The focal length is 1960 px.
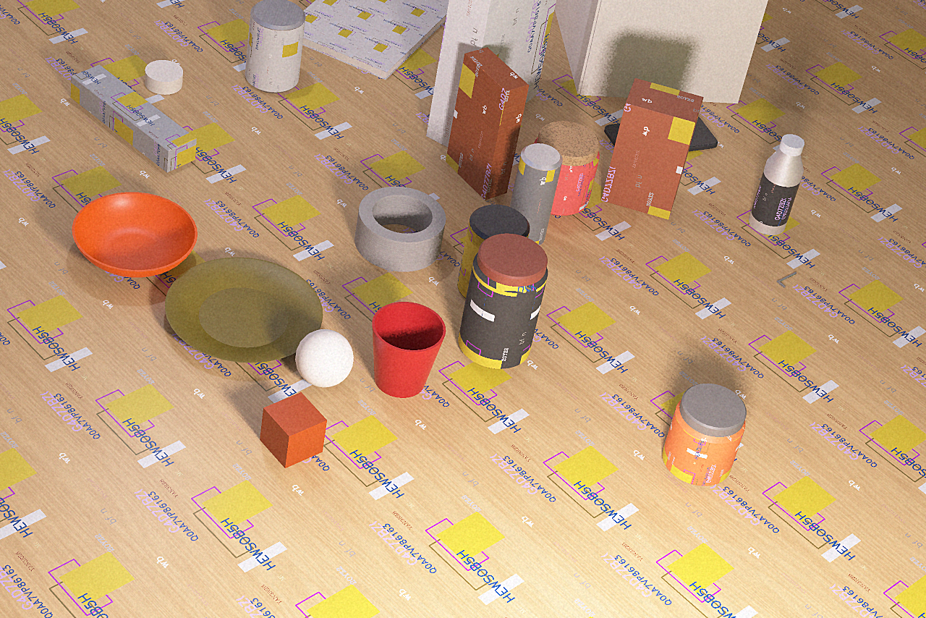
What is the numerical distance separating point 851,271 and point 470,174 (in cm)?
51.6

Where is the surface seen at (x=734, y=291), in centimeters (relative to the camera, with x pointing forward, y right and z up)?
(250.4, 34.7, 2.2)

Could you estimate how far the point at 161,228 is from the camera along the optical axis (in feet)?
7.93

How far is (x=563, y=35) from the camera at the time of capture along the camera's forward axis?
9.456 feet

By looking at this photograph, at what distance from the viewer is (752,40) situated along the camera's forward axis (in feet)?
9.04

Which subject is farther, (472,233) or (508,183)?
(508,183)

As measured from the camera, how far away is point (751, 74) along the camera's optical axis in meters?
2.89

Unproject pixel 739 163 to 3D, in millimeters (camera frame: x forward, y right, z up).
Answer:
(2716, 384, 201)

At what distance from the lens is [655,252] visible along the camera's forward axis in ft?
8.34

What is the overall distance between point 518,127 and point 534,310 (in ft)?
1.08

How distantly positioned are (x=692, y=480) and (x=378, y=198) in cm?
55.0

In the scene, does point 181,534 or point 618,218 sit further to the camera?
point 618,218

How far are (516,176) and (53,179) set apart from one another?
0.58 metres

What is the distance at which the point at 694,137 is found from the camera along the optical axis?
8.966 ft

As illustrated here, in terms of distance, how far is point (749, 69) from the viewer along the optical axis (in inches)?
114.07

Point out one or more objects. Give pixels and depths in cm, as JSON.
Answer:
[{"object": "box", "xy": [486, 123], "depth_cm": 251.1}, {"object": "can", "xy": [275, 45], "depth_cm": 262.1}]

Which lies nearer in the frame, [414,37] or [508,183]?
[508,183]

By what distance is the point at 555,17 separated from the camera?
2.92 metres
